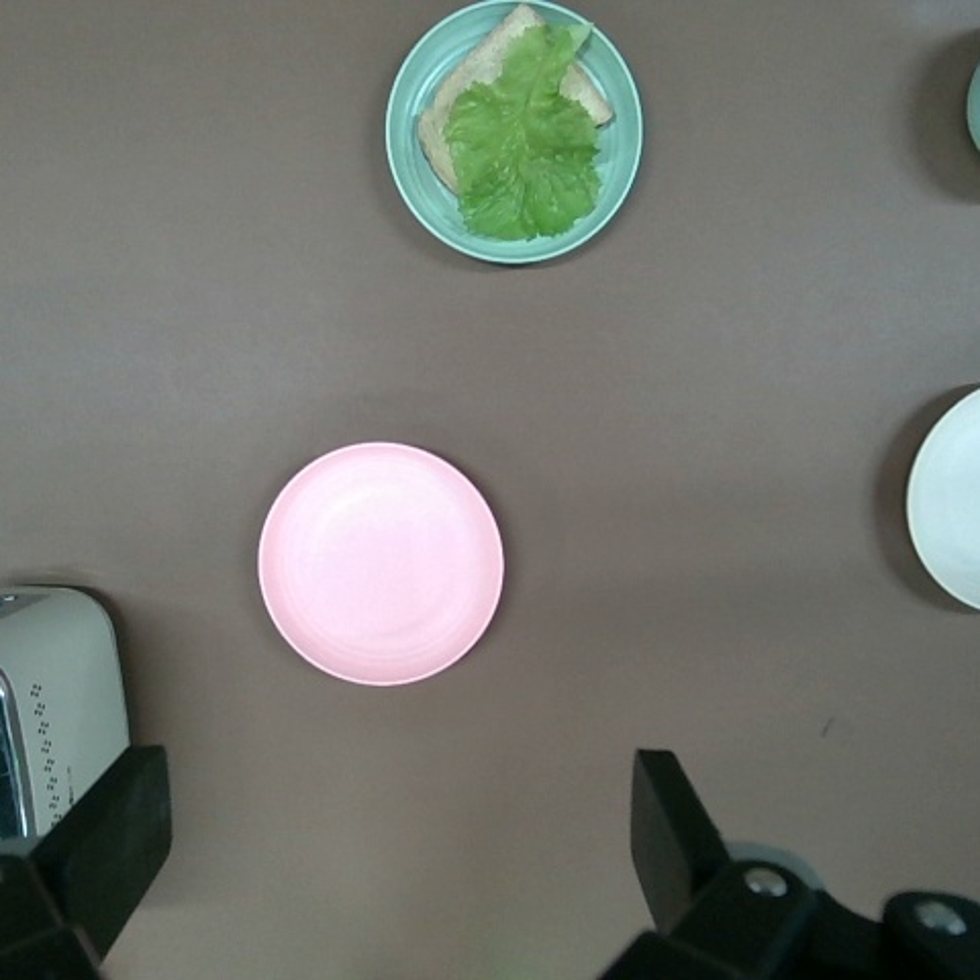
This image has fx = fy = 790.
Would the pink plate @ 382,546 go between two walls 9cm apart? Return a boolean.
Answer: false
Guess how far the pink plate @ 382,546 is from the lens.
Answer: 66.3cm
